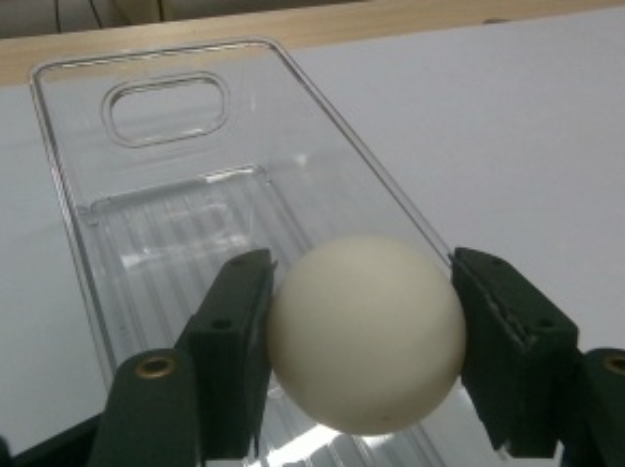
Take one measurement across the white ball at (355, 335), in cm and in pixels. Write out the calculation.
Physical size ≈ 3.5 cm
Opposite edges: (268, 335), (464, 335)
Size in pixels = 464 - 268 = 196 px
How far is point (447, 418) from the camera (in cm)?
18.7
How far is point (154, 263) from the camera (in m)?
0.21
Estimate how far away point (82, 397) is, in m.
0.17
